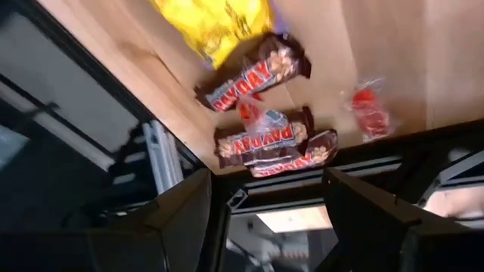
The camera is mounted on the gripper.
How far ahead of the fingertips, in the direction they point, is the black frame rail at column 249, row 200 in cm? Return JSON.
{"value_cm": 15.9}
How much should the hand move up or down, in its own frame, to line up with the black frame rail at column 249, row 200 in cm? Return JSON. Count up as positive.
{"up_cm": -12.5}
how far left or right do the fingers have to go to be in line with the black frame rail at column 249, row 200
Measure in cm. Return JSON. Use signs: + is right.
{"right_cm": -0.7}
